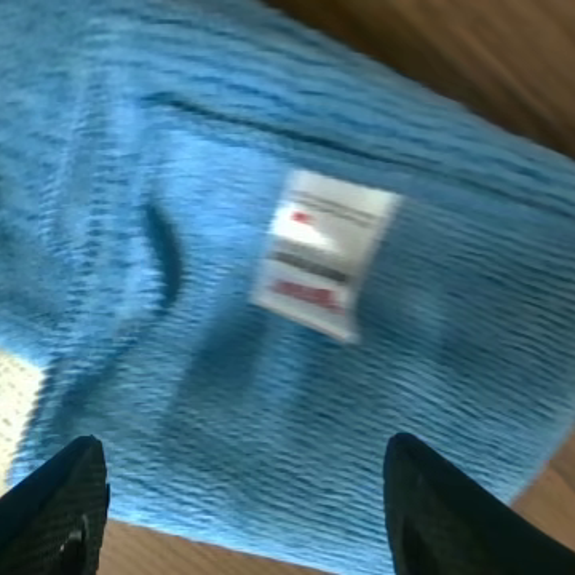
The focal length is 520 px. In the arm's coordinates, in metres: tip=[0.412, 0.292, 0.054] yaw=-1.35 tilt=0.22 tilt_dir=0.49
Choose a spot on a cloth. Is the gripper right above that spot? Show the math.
Cloth: pixel (254, 440)
Where the gripper would land: (245, 402)
Offset right in the picture: about 0.002 m
Offset up in the picture: about -0.009 m
Picture right, in the arm's axes = (cos(yaw), sin(yaw)) = (cos(-1.35), sin(-1.35)) = (0.219, -0.976)
Picture up, in the arm's axes = (-sin(yaw), cos(yaw)) = (0.976, 0.219)
Move = offset right * picture right + offset up * picture up = 0.002 * (0.219, -0.976) + (-0.009) * (0.976, 0.219) = (-0.008, -0.004) m
Target = tip + move = (0.412, 0.292) + (-0.008, -0.004) = (0.404, 0.288) m
Distance to move = sqrt((-0.008)^2 + (-0.004)^2) = 0.009 m
Lined up (within 0.02 m)? 0.009 < 0.02, so yes
